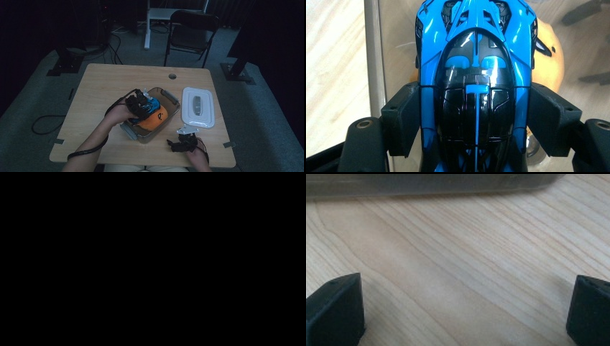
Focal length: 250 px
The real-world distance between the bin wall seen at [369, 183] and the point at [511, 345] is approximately 95 millimetres.
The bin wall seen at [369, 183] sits 118 millimetres from the camera.
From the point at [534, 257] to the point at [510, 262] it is 12 millimetres.
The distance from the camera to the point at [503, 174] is 121 millimetres.
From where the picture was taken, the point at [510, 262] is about 116 millimetres away.
